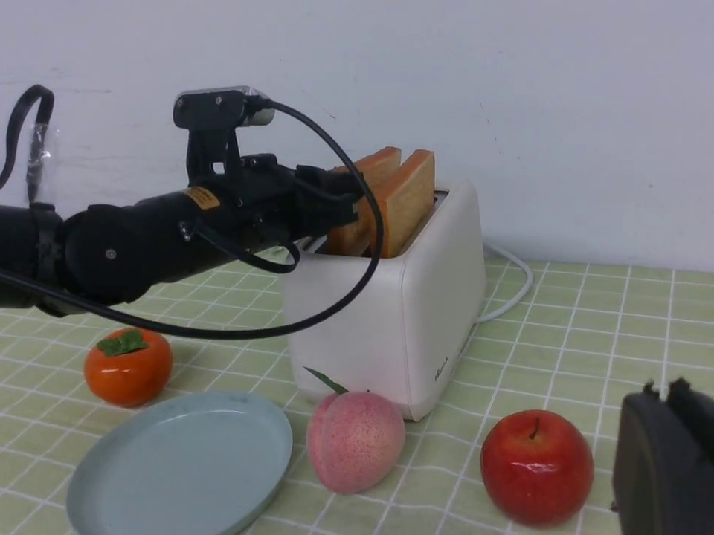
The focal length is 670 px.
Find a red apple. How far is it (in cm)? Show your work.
Position in the image: (535, 452)
Edges: (480, 468), (593, 468)
Size in pixels = 593 - 480 = 113 px
Real size ~ 7.8 cm
Depth = focal length * real size / size in pixels = 670 * 7.8 / 113 = 46.2 cm
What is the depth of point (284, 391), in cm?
67.5
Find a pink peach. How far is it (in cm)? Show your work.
Position in the image: (356, 424)
Edges: (307, 449), (406, 434)
Size in pixels = sqrt((406 - 307)**2 + (449 - 434)**2) = 100 px
Real size ~ 7.8 cm
Depth = focal length * real size / size in pixels = 670 * 7.8 / 100 = 52.3 cm
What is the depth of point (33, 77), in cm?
102.1
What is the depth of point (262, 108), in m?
0.461
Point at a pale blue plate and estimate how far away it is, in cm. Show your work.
Position in the image: (181, 472)
Edges: (79, 463), (288, 463)
Size in pixels = 288 - 79 = 209 px
Real size ~ 18.7 cm
Depth = focal length * real size / size in pixels = 670 * 18.7 / 209 = 59.9 cm
